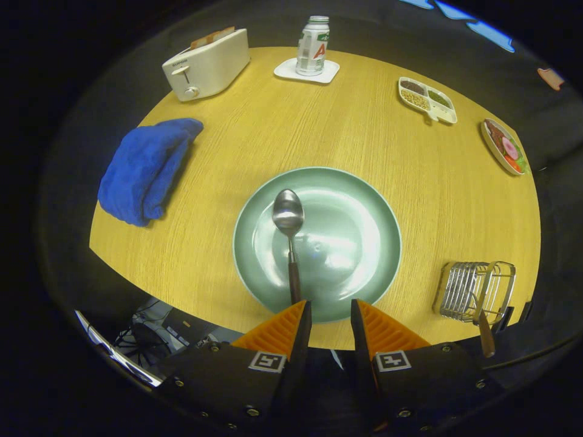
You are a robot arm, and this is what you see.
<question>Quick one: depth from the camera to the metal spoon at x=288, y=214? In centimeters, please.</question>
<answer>Approx. 23.1 cm.</answer>
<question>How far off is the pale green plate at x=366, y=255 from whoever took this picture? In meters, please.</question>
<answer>Approx. 0.232 m.</answer>
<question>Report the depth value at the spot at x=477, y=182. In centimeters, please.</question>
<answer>Approx. 25.6 cm.</answer>
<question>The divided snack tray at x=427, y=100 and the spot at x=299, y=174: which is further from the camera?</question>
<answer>The divided snack tray at x=427, y=100.</answer>
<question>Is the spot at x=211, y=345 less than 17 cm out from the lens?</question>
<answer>Yes.</answer>
